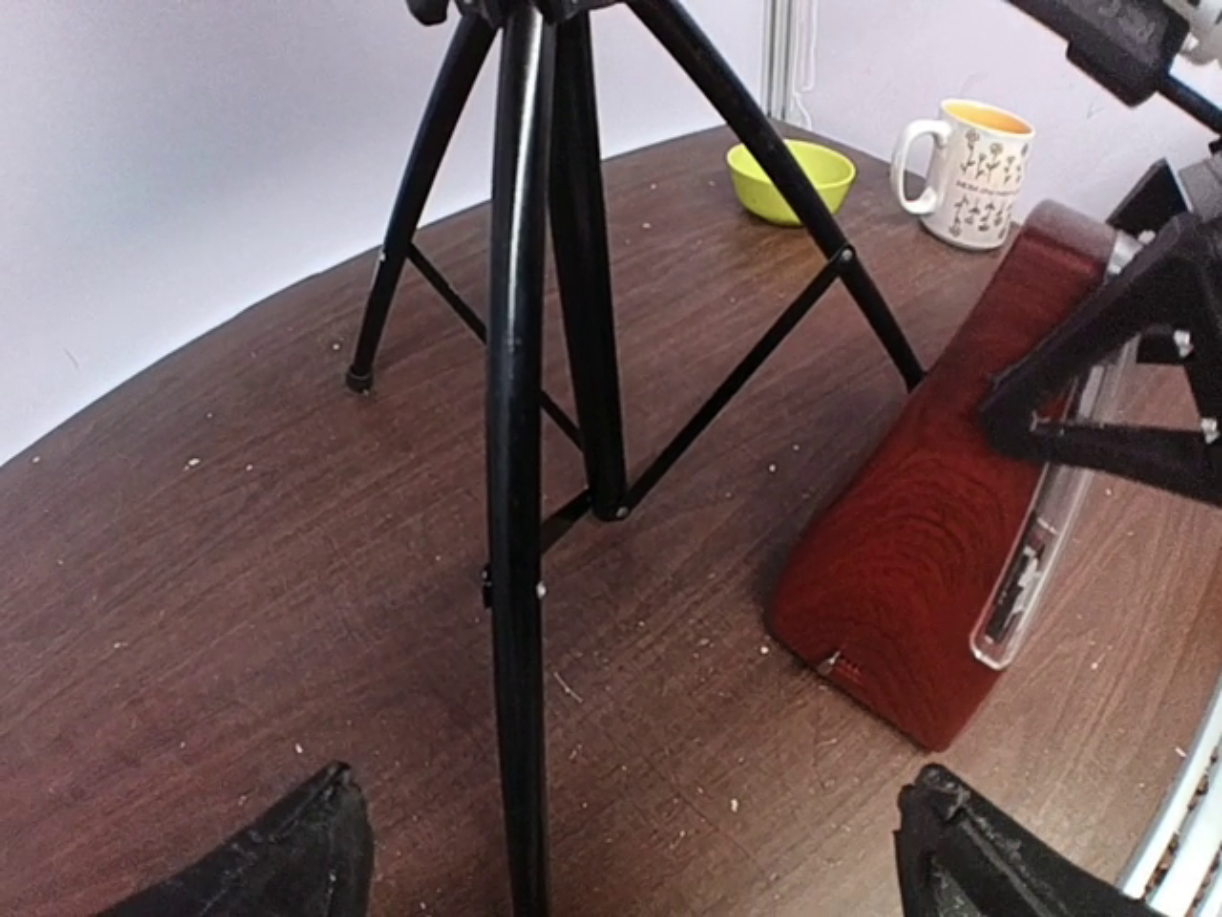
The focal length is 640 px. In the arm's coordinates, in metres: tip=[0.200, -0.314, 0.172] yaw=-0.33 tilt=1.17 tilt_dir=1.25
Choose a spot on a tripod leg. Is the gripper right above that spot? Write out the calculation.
Tripod leg: at (472, 39)
Where the gripper would land: (645, 899)
Offset right in the image: about -0.049 m
Offset up in the image: about 0.189 m
Image right, in the arm's axes = (cos(yaw), sin(yaw)) = (cos(-0.33), sin(-0.33)) = (0.946, -0.324)
Image up, in the arm's axes = (-sin(yaw), cos(yaw)) = (0.324, 0.946)
Move = offset right * image right + offset up * image up = -0.049 * (0.946, -0.324) + 0.189 * (0.324, 0.946) = (0.015, 0.195) m
Goal = tip + move = (0.200, -0.314) + (0.015, 0.195) = (0.215, -0.119) m
Distance to move = sqrt(0.015^2 + 0.195^2) = 0.196 m
Lined up (within 0.02 m)? 0.196 >= 0.02, so no
